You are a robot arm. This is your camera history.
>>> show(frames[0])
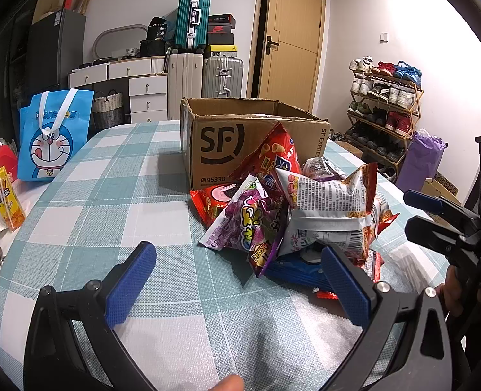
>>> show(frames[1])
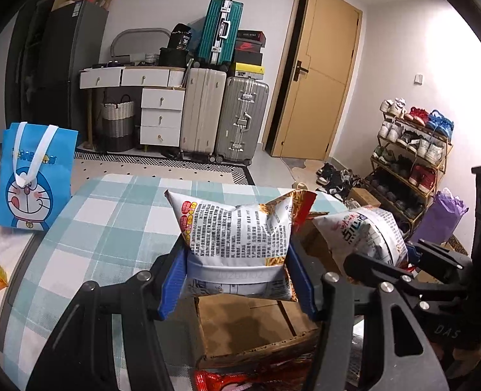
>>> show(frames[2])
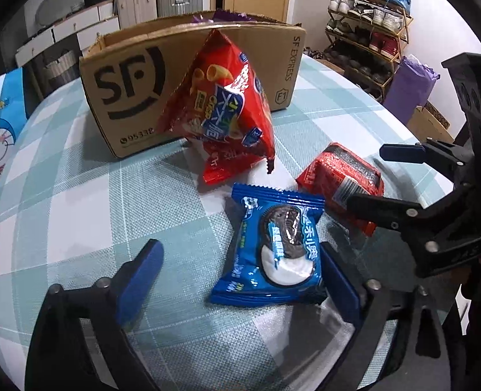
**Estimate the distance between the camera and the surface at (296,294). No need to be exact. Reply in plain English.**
The depth is 123 millimeters.

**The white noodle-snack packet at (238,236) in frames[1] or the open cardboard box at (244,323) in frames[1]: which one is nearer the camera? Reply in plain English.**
The closer one is the white noodle-snack packet.

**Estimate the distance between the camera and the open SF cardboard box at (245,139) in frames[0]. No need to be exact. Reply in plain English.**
Estimated at 305 millimeters.

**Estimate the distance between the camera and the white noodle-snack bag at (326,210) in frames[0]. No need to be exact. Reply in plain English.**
178 millimeters or so.

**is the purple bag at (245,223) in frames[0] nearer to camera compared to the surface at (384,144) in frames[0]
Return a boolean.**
True

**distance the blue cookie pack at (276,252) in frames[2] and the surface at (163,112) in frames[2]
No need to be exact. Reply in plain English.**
Close to 151 millimeters.

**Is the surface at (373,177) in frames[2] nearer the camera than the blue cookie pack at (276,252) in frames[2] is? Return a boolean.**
False

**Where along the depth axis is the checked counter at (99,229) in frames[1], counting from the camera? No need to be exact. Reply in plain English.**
Approximately 360 millimeters.

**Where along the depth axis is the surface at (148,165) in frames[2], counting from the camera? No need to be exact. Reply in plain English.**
Approximately 209 millimeters.

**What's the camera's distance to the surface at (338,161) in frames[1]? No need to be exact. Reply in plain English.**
Depth: 2726 millimeters.

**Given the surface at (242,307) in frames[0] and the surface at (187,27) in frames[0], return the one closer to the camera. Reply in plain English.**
It looks like the surface at (242,307) in frames[0] is nearer.

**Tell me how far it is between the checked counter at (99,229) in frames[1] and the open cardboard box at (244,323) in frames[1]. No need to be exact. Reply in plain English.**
Straight line: 358 millimeters.

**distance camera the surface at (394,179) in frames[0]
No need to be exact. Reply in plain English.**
Roughly 1604 millimeters.

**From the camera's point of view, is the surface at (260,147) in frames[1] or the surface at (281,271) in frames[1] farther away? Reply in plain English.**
It's the surface at (260,147) in frames[1].

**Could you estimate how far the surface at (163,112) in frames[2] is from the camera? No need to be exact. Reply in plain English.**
Around 160 millimeters.

